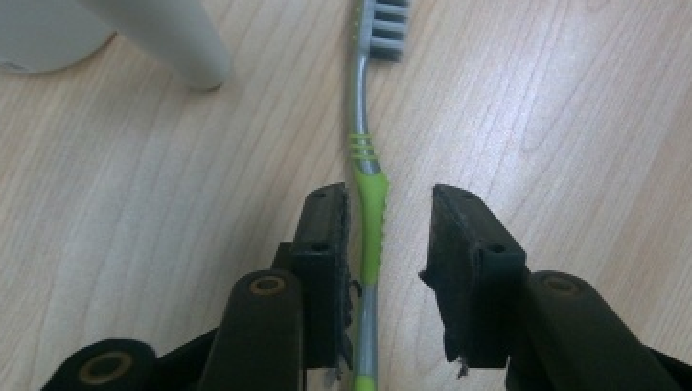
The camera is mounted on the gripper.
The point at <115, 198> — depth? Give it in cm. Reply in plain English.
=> From the lens, the point at <115, 198> is about 14.4 cm away.
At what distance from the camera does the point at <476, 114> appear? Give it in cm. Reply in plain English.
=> The distance from the camera to the point at <476, 114> is 15.0 cm.
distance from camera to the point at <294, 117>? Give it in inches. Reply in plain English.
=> The camera is separated from the point at <294, 117> by 5.8 in.
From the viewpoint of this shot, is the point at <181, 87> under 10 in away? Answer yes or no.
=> yes
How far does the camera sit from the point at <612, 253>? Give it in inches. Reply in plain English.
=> From the viewpoint of this photo, the point at <612, 253> is 5.9 in away.
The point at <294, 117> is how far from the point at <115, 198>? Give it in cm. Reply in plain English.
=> The 3D distance between the point at <115, 198> and the point at <294, 117> comes to 6.8 cm.
